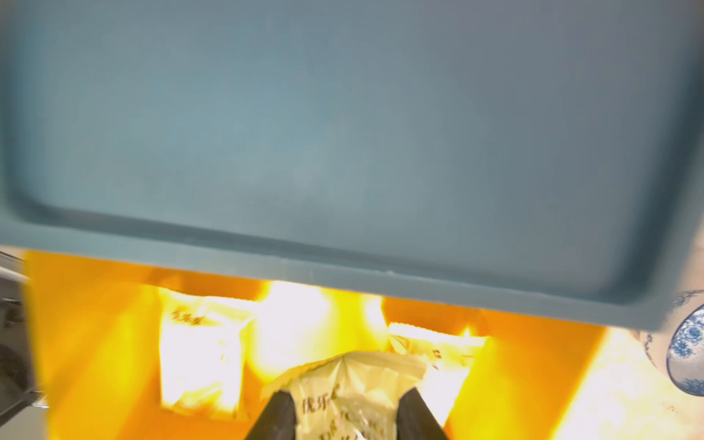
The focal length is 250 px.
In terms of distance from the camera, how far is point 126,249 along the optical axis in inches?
2.61

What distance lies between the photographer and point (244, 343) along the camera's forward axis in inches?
5.41

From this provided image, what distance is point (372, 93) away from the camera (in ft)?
0.199

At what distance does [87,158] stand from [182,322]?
0.090 m

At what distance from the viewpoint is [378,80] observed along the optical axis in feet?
0.198

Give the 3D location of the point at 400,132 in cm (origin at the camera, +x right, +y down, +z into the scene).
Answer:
(1.4, -2.3, 6.3)

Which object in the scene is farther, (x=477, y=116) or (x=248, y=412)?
(x=248, y=412)

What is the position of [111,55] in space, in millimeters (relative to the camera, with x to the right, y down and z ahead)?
(-55, -38, 57)

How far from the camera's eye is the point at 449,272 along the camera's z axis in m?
0.070

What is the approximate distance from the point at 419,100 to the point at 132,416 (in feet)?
0.569

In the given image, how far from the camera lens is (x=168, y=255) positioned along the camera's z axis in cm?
6.7

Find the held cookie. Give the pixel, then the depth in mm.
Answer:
(354, 384), 74 mm

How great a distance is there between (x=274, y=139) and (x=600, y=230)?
92 mm

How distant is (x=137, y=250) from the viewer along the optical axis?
6.6 cm

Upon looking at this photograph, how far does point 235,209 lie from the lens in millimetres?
65

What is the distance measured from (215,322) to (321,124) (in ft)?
0.370

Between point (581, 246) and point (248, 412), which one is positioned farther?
point (248, 412)

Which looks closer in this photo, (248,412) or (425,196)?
(425,196)
